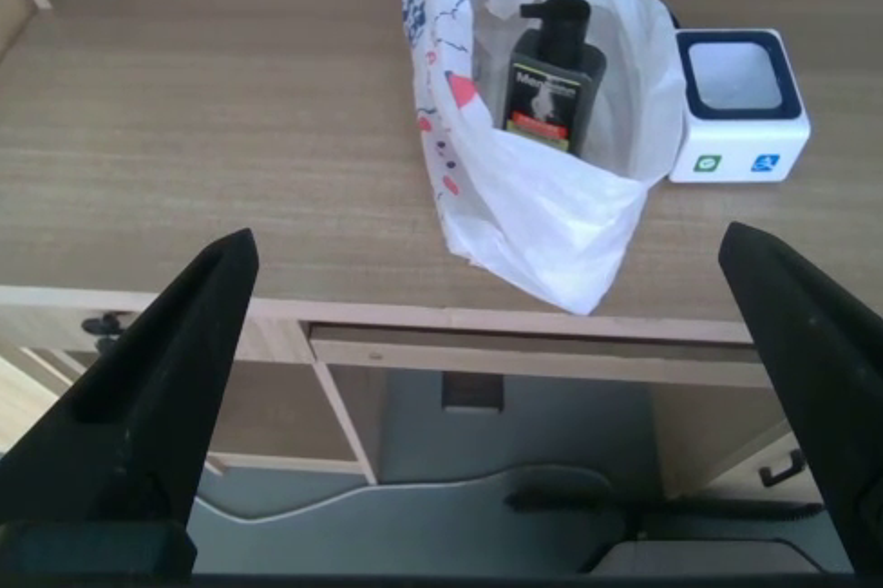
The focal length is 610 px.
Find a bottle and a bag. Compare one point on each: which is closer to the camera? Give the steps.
Bottle: pixel (558, 64), depth ~ 38.8 cm
Bag: pixel (536, 207), depth ~ 33.4 cm
Comparison: 33.4 < 38.8
Closer to the camera: bag
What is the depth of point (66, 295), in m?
0.421
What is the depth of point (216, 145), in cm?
48.4
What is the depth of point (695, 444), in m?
0.868
